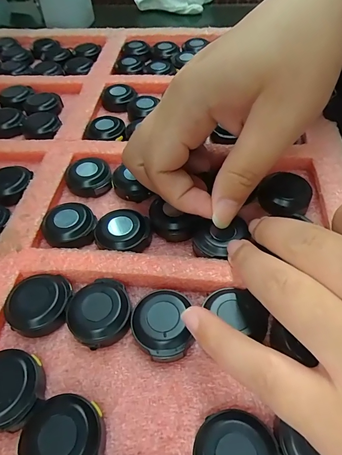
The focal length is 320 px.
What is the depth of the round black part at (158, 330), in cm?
14.5
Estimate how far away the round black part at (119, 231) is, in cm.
18.0
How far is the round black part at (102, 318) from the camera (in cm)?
15.1
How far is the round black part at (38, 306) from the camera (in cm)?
15.4
